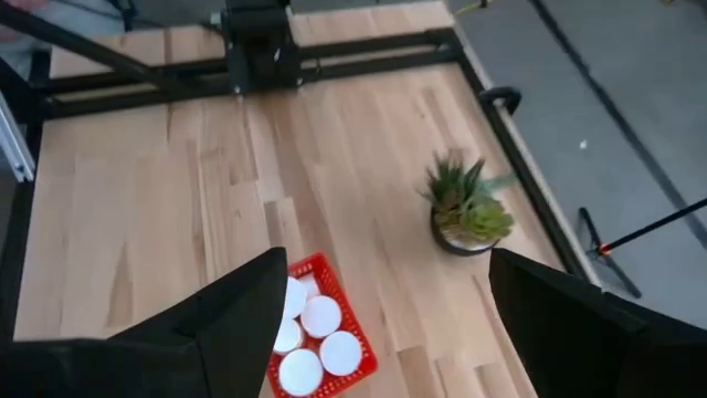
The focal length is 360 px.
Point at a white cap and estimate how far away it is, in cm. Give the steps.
Pixel: (301, 374)
Opposite edges: (278, 373), (323, 373)
Apparent size = 323 - 278 = 45 px
Real size ~ 4.6 cm
Distance from the camera = focal length * real size / apparent size = 360 * 4.6 / 45 = 36.8 cm
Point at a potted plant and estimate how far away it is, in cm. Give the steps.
Pixel: (470, 219)
Opposite edges: (468, 169), (468, 254)
Apparent size = 254 - 169 = 85 px
Real size ~ 11.1 cm
Distance from the camera = focal length * real size / apparent size = 360 * 11.1 / 85 = 47.0 cm
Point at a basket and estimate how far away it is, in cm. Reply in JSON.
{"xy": [315, 264], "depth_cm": 45.4}
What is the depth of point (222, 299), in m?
0.072
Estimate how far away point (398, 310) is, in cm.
48.2
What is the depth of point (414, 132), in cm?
62.1
